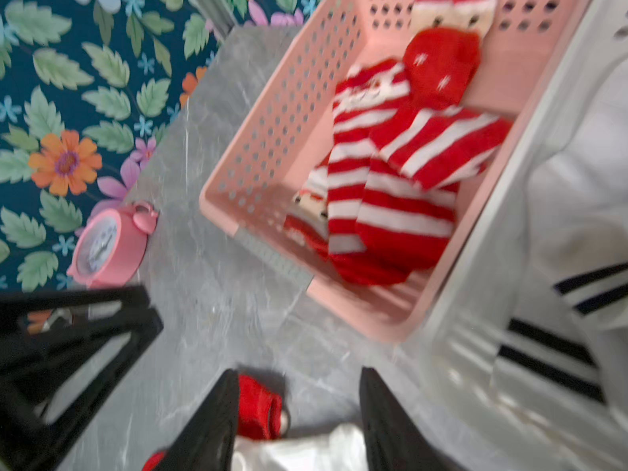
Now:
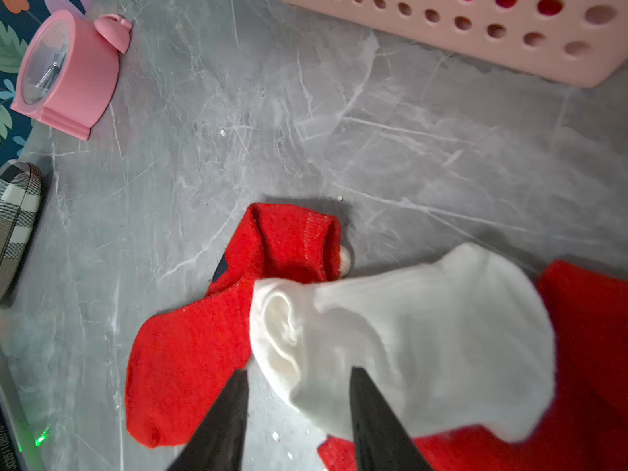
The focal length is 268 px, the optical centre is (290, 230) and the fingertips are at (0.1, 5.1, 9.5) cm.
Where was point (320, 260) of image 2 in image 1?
[267, 424]
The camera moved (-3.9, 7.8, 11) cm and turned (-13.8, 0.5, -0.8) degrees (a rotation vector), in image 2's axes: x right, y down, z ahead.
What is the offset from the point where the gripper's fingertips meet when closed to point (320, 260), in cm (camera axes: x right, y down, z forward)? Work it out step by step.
In image 1: (267, 424)
Lens distortion: small, but non-square pixels can throw off triangulation
Depth ≈ 14.1 cm
Right of the camera = (x − centre x) × depth / focal length = (320 − 290) × 14.1 / 268 = 1.6 cm
Down from the camera = (y − centre y) × depth / focal length = (260 − 230) × 14.1 / 268 = 1.6 cm
Offset = (right, down, depth) − fingertips = (1.6, 1.6, 14.1) − (0.1, 5.1, 9.5) = (1.5, -3.5, 4.6) cm
Is that point where the fingertips would close? no
